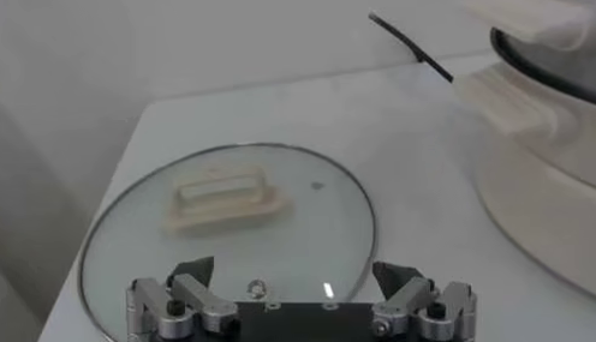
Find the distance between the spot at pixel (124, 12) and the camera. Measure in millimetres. 550 millimetres
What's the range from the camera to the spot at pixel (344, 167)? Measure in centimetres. 44.4 centimetres
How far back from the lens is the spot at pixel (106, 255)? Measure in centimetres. 36.1 centimetres
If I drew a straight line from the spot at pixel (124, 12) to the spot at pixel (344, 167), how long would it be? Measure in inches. 15.3 inches
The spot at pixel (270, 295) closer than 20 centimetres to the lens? no
